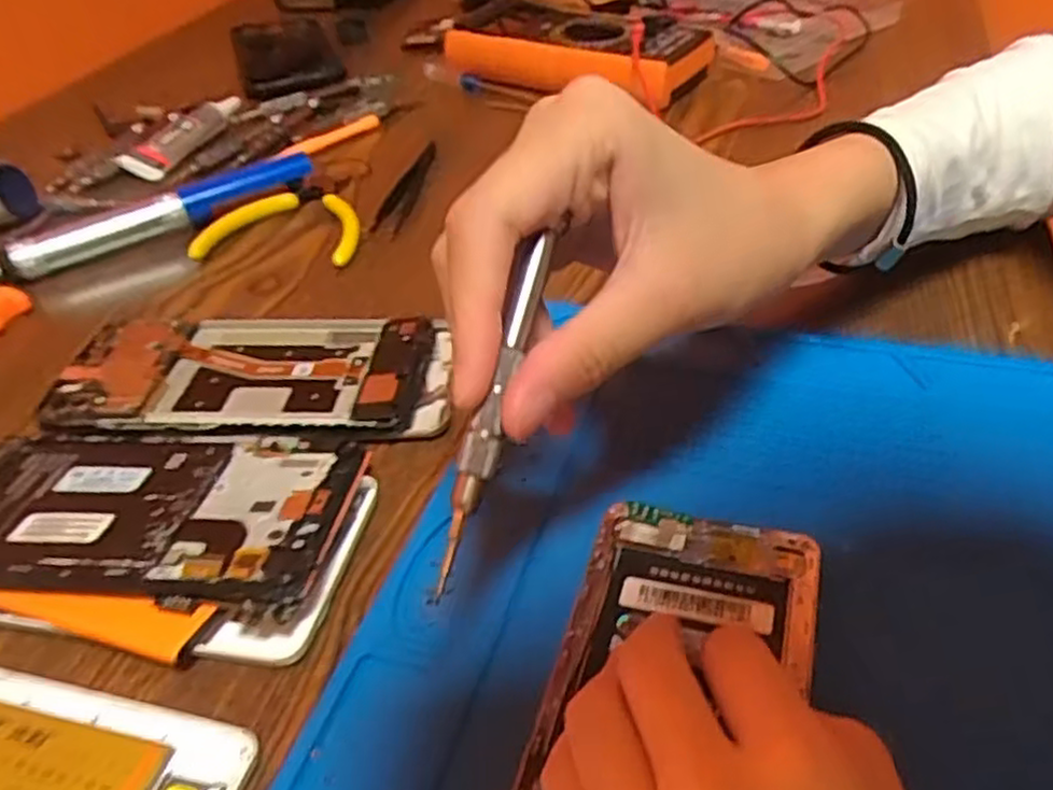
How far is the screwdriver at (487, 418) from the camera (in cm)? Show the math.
Edge pixels: (544, 231), (437, 601)
Real span parallel to the image plane ≈ 9.6 cm
Span in pixels = √((544 - 437)² + (601 - 231)²) = 385 px
Focal length ≈ 780 px
Depth = focal length × real span / span in pixels = 780 × 9.6 / 385 = 19.4 cm
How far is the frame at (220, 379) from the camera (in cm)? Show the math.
Edge pixels: (53, 381), (446, 381)
Real span parallel to the image plane ≈ 16.3 cm
Span in pixels = 446 - 53 = 393 px
Depth = focal length × real span / span in pixels = 780 × 16.3 / 393 = 32.4 cm
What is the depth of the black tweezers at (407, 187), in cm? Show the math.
Edge pixels: (431, 140), (375, 231)
Real span parallel to the image plane ≈ 6.2 cm
Span in pixels = √((431 - 375)² + (231 - 140)²) = 107 px
Depth = focal length × real span / span in pixels = 780 × 6.2 / 107 = 45.2 cm
